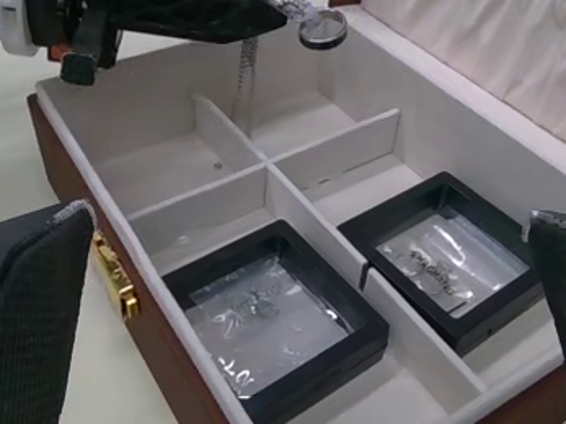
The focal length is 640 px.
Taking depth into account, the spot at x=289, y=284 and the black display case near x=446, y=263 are 7 centimetres apart.
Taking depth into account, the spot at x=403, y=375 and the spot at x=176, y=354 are 9 centimetres apart.
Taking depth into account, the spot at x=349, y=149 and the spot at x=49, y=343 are 25 centimetres apart.
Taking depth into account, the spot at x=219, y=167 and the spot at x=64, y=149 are 8 centimetres apart.
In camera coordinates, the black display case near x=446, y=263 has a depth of 27 centimetres.
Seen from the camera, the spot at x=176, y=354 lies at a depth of 20 centimetres.
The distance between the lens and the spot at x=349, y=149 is 31 centimetres.
